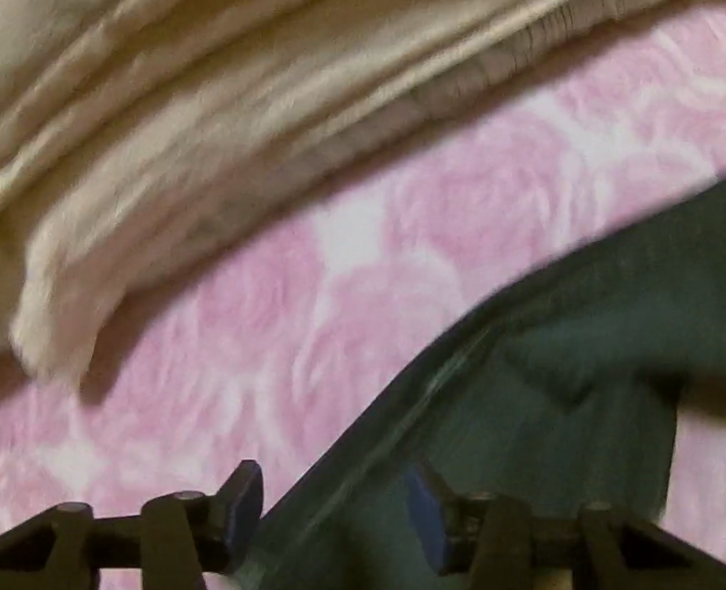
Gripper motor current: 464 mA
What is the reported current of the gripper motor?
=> 464 mA
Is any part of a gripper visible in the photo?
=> Yes, along the bottom edge.
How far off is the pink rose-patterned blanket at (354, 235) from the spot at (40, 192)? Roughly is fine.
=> 207 mm
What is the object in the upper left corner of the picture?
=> It is a piece of folded, cream-coloured fabric.
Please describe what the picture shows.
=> The picture shows a cream-coloured folded fabric and a dark green fabric lying on a pink and white rose-patterned cloth, with the dark jaws of a gripper in the foreground.
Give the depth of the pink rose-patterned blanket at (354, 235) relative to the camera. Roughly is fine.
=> 355 mm
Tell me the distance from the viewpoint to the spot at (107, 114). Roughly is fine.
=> 269 mm
